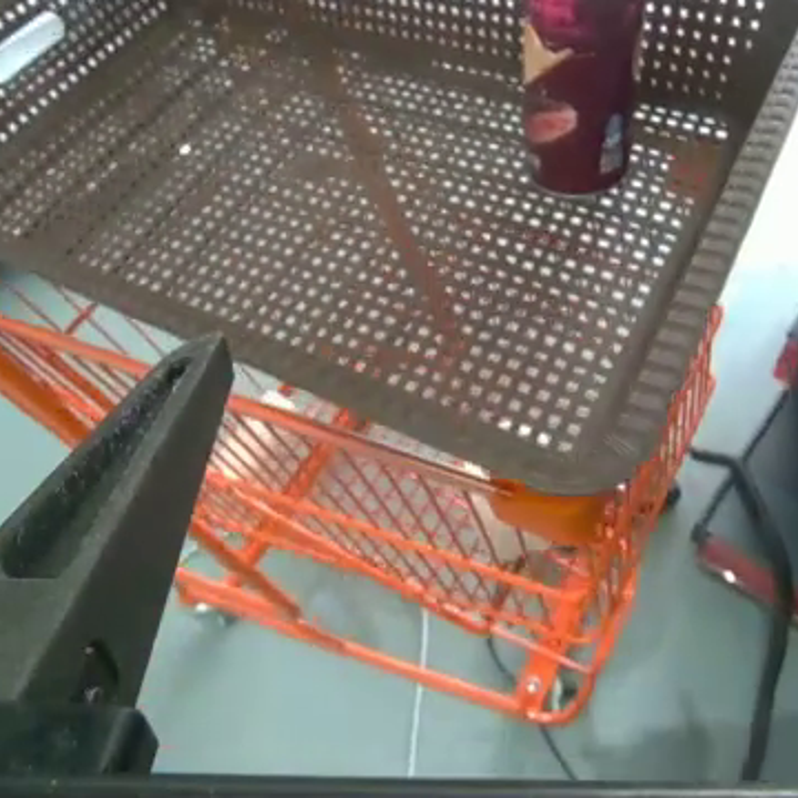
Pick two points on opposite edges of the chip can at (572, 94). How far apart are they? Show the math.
Actual size ≈ 6.0 cm
Edge pixels: (525, 91), (633, 100)
Size in the image = √((633 - 525)² + (100 - 91)²) = 108 px
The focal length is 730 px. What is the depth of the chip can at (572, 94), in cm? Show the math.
Depth = focal length · actual size / size in the image = 730 · 6.0 / 108 = 40.6 cm
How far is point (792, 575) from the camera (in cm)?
94.7
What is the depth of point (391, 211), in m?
0.46
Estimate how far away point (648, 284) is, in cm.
40.8
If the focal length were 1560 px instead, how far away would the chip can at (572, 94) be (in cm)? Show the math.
Depth = focal length · actual size / size in the image = 1560 · 6.0 / 108 = 86.7 cm
